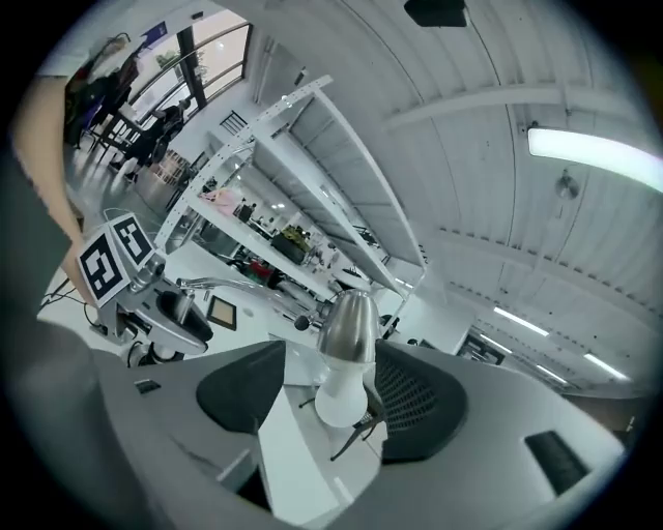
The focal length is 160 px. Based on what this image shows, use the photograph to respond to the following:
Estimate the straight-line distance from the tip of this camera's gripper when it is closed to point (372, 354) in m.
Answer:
0.041

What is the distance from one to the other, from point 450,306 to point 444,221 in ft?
10.414

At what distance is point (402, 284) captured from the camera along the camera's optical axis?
4944mm

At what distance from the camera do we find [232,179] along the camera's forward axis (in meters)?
0.950

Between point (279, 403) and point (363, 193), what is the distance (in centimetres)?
139.6

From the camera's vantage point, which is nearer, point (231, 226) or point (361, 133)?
point (231, 226)

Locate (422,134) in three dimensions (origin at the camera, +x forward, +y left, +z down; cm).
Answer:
(121.7, -94.4, -136.3)

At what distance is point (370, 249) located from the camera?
1.075 m

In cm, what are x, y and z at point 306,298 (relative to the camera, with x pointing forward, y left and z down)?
(118.2, 19.9, 26.8)

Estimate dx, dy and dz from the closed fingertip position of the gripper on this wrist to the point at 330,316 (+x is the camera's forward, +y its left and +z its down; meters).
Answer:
(0.021, -0.006, -0.009)

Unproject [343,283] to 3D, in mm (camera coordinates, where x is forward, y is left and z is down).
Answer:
(1172, -87, 144)

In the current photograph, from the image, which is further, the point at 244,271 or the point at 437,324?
the point at 437,324

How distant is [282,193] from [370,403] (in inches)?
67.36

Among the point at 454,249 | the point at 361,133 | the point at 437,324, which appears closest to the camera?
the point at 361,133

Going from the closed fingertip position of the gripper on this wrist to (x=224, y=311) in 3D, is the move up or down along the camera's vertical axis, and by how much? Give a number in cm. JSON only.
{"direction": "down", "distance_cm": 12.2}

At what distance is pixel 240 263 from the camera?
5.544 ft

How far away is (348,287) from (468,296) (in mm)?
3598

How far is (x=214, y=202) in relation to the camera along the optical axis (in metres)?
0.666

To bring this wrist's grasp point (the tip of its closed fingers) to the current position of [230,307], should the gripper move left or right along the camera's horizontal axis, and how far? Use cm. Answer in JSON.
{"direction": "left", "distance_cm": 39.6}

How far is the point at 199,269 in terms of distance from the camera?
72.4 centimetres

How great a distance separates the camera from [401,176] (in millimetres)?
1941

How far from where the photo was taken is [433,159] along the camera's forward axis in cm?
139.6

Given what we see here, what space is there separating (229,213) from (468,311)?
17.925ft

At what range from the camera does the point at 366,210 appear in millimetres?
1453

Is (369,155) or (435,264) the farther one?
(435,264)

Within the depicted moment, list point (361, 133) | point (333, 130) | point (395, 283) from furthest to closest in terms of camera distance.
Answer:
point (361, 133), point (395, 283), point (333, 130)

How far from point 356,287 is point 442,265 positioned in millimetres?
2883
